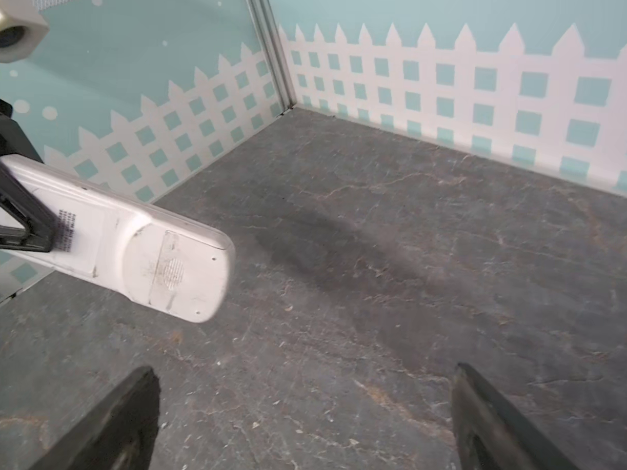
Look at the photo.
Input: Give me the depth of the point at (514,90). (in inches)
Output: 17.4
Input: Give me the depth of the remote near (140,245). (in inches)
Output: 7.9
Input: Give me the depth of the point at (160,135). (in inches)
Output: 26.7
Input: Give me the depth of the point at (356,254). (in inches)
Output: 17.0
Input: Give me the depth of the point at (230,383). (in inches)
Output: 14.2
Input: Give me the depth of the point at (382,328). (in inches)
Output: 14.1
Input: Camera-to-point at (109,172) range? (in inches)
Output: 25.5
